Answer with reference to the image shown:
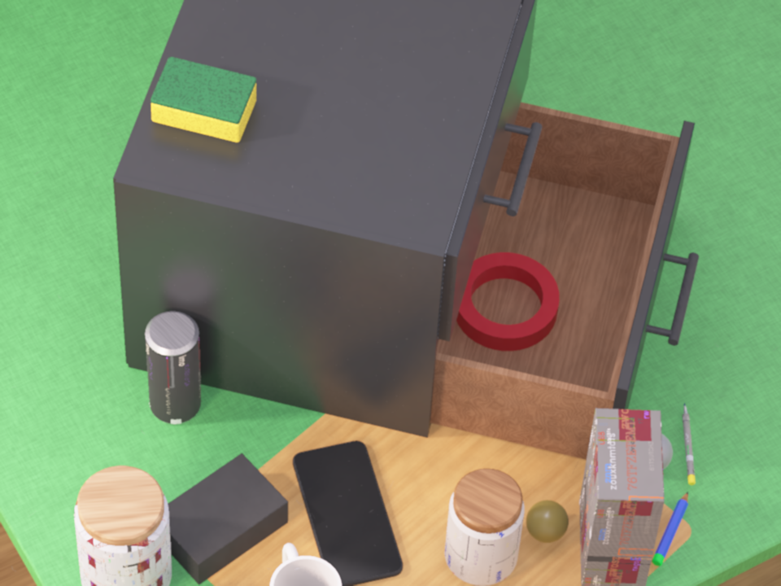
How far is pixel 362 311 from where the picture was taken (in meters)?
2.768

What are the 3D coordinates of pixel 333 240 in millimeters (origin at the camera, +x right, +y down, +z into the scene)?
(-53, -49, 2686)

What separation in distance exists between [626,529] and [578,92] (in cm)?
64.8

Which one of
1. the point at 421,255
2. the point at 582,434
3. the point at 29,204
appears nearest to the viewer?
the point at 421,255

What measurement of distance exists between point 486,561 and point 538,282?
0.356 m

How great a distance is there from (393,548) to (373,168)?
390 mm

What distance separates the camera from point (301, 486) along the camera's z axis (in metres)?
2.872

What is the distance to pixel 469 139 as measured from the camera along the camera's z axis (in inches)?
108.08

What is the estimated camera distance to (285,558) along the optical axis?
2.767 m

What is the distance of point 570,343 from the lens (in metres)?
2.981

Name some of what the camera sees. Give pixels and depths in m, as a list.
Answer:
- box (224,518): 2.808 m

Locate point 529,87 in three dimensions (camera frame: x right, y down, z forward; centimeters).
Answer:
(15.5, -23.0, 319.4)

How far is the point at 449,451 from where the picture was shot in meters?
2.912

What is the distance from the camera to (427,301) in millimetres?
2727

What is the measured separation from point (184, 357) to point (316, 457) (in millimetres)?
179

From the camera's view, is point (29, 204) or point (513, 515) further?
point (29, 204)

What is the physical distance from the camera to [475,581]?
9.221ft
